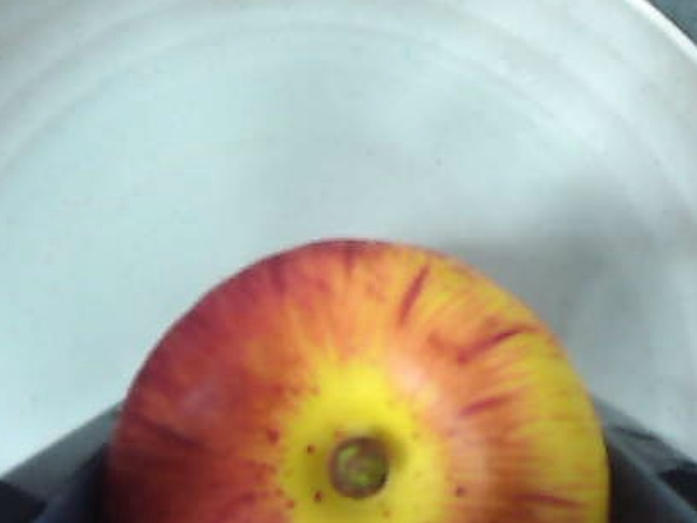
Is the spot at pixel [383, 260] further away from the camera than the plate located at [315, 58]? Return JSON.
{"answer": false}
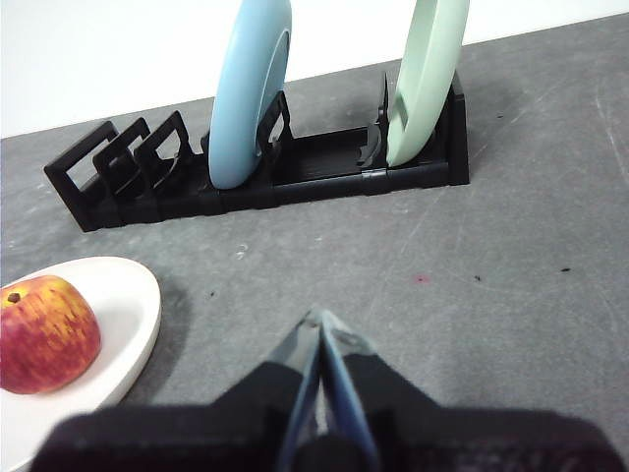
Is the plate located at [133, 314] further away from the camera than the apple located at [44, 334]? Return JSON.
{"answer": true}
